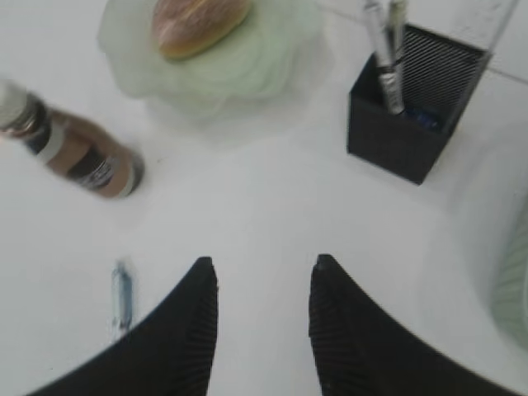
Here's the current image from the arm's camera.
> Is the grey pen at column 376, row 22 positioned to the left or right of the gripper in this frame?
Easy: right.
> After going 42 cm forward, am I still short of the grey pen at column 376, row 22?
no
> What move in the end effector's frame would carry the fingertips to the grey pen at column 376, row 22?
Move 7.8 cm to the right, 5.8 cm up and 17.9 cm forward.
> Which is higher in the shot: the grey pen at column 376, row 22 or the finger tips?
The grey pen at column 376, row 22 is higher in the shot.
